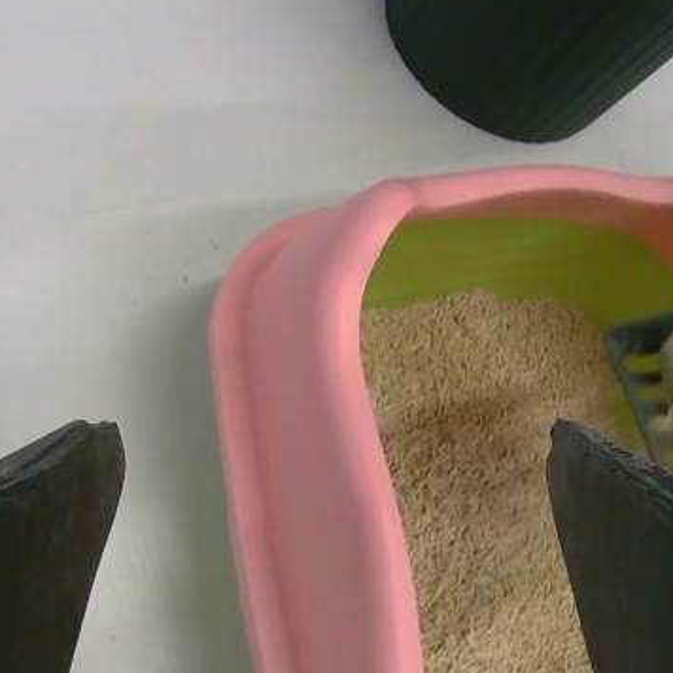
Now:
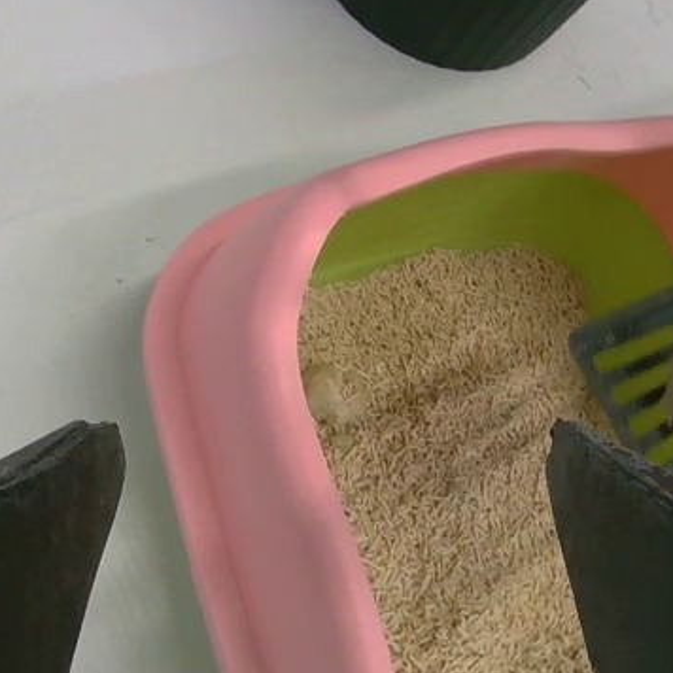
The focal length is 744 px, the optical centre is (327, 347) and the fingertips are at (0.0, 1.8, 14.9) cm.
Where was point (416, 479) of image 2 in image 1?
[439, 492]
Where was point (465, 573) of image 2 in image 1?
[478, 587]
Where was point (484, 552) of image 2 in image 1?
[498, 570]
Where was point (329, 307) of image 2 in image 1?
[372, 328]
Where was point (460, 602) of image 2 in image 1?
[470, 613]
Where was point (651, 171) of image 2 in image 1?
out of view
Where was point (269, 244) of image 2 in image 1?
[341, 229]
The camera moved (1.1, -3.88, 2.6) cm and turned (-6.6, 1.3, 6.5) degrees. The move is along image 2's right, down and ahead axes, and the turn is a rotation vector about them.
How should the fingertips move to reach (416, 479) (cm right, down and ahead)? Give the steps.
Same point in image 1: (439, 492)
Lens distortion: small
Corrected for the turn = (439, 492) rotated by (6.6, -1.3, -6.5) degrees = (431, 392)
Shift in y = 392 − 479 = -87 px
Pixels from centre = 392 − 347 = 45 px
Depth = (focal length × move down − pixels from centre × move ahead) / shift = (744 × (-3.88) − 45 × 2.6) / (-87) = (-2886.72 − 117) / (-87) = -3003.72 / (-87) = 34.5 cm
Right of the camera = (x − centre x) × depth / focal length = (416 − 327) × 34.5 / 744 = 4.1 cm
Down from the camera = (y − centre y) × depth / focal length = (479 − 347) × 34.5 / 744 = 6.1 cm
From the fingertips = (right, down, depth) − fingertips = (4.1, 6.1, 34.5) − (0.0, 1.8, 14.9) = (4.1, 4.3, 19.6) cm
Between the fingers? no
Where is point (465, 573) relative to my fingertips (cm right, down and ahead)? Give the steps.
Same point in image 1: (478, 587)
Lens distortion: small
Corrected for the turn = (478, 587) rotated by (6.6, -1.3, -6.5) degrees = (477, 478)
Shift in y = 478 − 573 = -95 px
Pixels from centre = 478 − 347 = 131 px
Depth = (focal length × move down − pixels from centre × move ahead) / shift = (744 × (-3.88) − 131 × 2.6) / (-95) = (-2886.72 − 340.6) / (-95) = -3227.32 / (-95) = 34.0 cm
Right of the camera = (x − centre x) × depth / focal length = (465 − 327) × 34.0 / 744 = 6.3 cm
Down from the camera = (y − centre y) × depth / focal length = (573 − 347) × 34.0 / 744 = 10.3 cm
From the fingertips = (right, down, depth) − fingertips = (6.3, 10.3, 34.0) − (0.0, 1.8, 14.9) = (6.3, 8.5, 19.1) cm
Between the fingers? no
